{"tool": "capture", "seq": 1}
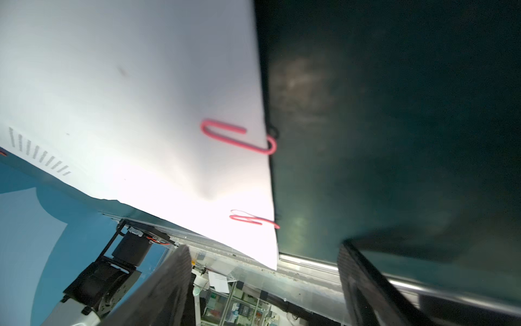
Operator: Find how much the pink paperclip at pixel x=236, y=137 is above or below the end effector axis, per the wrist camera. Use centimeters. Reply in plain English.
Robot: Move 6.6 cm up.
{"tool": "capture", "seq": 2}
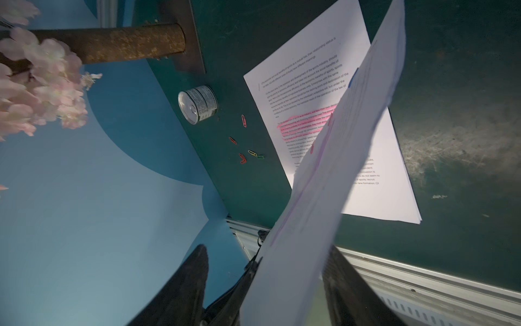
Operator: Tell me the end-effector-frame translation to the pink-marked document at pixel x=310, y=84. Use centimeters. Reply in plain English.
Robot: The fingertips need to go 7.3 cm to the right, 4.9 cm up and 23.3 cm forward.
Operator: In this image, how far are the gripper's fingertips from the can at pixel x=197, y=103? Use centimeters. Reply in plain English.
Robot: My estimate: 38.7 cm.
